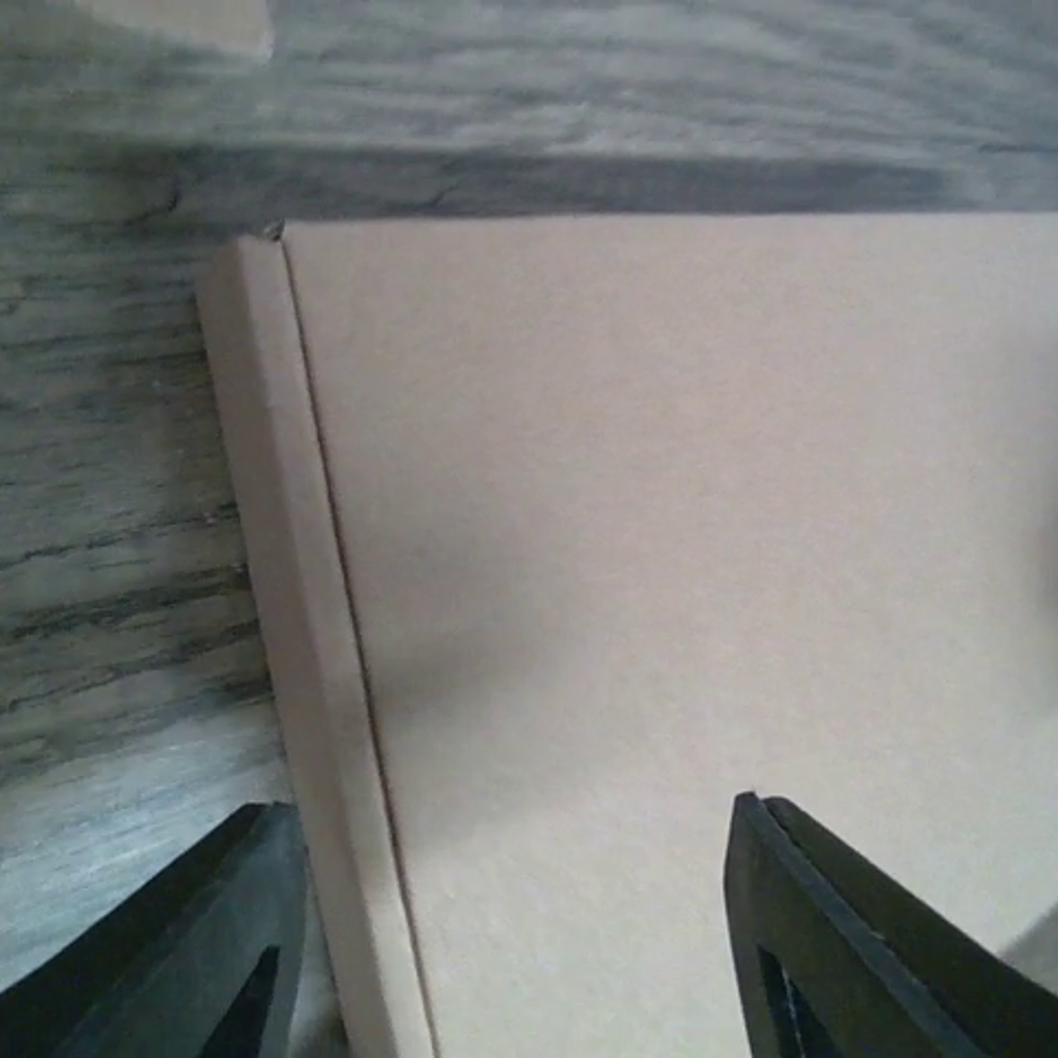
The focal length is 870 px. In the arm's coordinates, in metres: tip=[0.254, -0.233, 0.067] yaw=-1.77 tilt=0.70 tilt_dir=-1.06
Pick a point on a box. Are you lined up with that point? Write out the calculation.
Box: pixel (646, 519)
Going straight down, the gripper lands at: (416, 794)
Gap right in the picture ≈ 0.040 m
Gap up in the picture ≈ 0.037 m
Picture right, in the arm's axes = (cos(yaw), sin(yaw)) = (cos(-1.77), sin(-1.77)) = (-0.198, -0.980)
Picture up, in the arm's axes = (-sin(yaw), cos(yaw)) = (0.980, -0.198)
Move = gap right × picture right + gap up × picture up = 0.040 × (-0.198, -0.980) + 0.037 × (0.980, -0.198) = (0.028, -0.047) m
Target = tip + move = (0.254, -0.233) + (0.028, -0.047) = (0.282, -0.280) m
Distance to move = √(0.028² + (-0.047)²) = 0.055 m
Lined up (within 0.02 m)? 0.055 ≥ 0.02, so no
